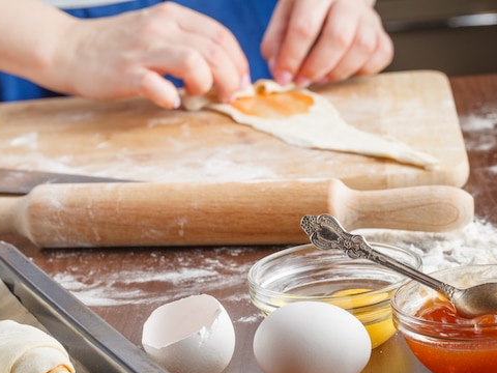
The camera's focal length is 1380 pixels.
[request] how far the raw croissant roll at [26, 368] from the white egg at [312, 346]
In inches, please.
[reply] 5.3
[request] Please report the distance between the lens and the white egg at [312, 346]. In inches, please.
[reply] 25.5
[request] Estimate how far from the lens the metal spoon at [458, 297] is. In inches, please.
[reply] 26.1
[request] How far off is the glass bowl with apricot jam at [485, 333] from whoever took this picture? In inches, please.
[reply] 25.0
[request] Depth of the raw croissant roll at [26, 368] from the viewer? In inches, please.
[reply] 25.7
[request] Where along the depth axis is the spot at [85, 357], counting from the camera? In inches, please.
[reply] 26.8
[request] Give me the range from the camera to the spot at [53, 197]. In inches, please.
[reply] 35.6
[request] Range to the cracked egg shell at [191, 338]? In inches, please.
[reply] 26.4
